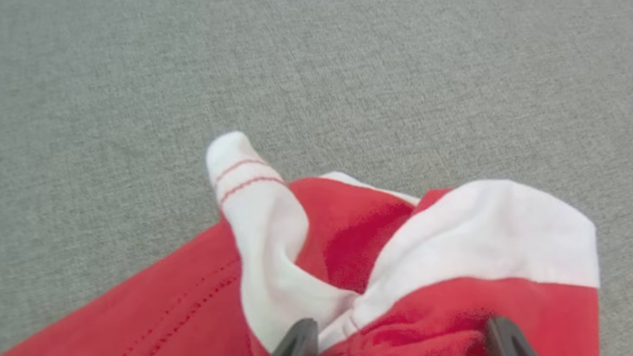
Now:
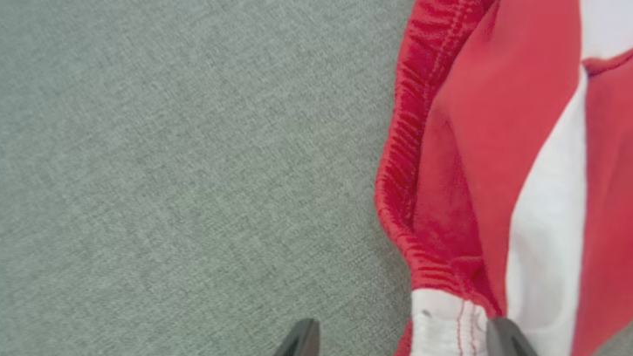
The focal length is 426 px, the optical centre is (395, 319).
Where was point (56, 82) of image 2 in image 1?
[55, 303]
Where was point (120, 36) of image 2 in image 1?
[150, 261]
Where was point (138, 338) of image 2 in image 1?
out of view
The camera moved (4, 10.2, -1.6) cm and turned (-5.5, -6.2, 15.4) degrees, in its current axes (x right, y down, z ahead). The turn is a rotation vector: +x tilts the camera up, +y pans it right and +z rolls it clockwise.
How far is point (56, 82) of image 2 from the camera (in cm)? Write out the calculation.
In image 1: (55, 303)
Lens distortion: too large to triangulate
Depth by eye ≈ 16.1 cm
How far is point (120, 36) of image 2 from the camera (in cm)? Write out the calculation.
In image 1: (150, 261)
Lens distortion: too large to triangulate
Depth by eye ≈ 16.7 cm
